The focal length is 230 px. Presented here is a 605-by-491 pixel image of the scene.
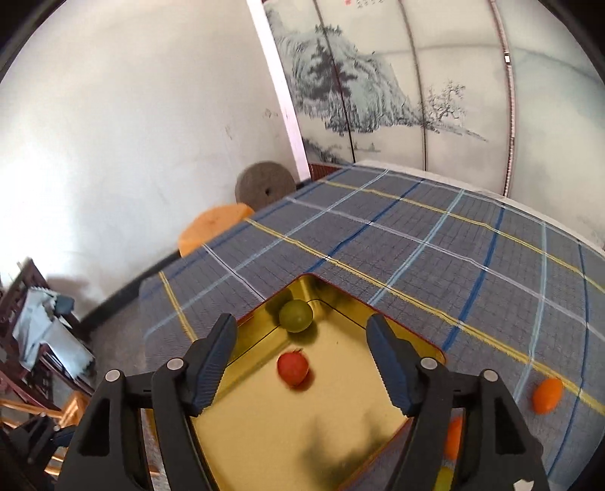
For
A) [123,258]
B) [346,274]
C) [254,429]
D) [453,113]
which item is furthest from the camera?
[123,258]

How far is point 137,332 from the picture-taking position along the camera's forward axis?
1.178 m

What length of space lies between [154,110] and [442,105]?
1.561 meters

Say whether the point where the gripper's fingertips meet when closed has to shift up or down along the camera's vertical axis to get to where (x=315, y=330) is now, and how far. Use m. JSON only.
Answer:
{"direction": "down", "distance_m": 0.047}

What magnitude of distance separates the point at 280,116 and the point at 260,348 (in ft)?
5.725

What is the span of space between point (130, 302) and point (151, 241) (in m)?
0.527

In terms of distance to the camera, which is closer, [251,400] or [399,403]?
[399,403]

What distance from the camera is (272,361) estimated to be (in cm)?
23.2

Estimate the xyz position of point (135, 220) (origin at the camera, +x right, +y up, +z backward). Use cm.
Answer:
(-109.9, 24.0, -125.9)

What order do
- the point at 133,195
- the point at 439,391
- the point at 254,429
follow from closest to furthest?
the point at 439,391
the point at 254,429
the point at 133,195

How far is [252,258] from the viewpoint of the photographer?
385 millimetres

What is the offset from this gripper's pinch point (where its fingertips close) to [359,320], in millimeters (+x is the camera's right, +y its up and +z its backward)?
(60, -31, -105)

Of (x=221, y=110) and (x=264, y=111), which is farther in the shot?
(x=264, y=111)

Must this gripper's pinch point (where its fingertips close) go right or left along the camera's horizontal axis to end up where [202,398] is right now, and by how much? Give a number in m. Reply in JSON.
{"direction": "left", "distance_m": 0.033}

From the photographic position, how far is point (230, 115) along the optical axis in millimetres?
1333

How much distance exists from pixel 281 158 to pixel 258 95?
540mm

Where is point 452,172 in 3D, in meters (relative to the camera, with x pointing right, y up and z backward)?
(0.662, 0.365, -0.813)

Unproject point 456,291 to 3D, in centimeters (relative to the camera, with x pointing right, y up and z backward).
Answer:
(19.1, -4.4, -23.7)

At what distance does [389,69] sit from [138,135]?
1.458m

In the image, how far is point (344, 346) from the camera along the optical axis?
0.226m

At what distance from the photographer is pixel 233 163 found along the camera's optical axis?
1.505 metres

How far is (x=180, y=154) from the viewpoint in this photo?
1.266 meters

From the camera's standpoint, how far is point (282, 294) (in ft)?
0.812

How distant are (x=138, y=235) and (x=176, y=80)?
3.510ft

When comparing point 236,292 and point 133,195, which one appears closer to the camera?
point 236,292

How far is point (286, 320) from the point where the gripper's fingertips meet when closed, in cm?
11.7

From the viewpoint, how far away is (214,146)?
1.376 metres
